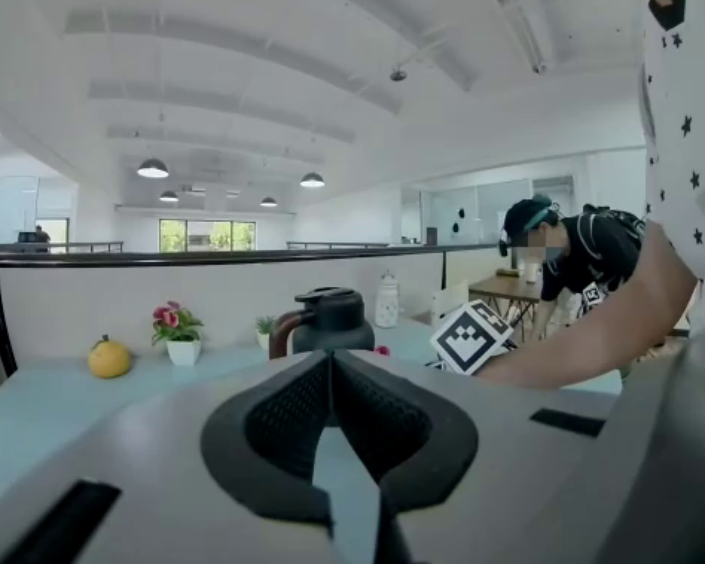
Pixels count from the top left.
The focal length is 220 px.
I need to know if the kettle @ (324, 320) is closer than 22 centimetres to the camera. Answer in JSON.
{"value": false}
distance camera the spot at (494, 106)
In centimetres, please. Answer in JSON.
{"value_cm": 261.7}
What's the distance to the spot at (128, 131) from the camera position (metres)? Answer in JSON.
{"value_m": 2.525}
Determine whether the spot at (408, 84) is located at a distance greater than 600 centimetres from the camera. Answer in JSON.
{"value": false}
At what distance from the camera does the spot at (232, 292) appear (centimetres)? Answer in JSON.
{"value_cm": 56.9}
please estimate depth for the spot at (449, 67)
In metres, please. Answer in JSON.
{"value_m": 2.225}
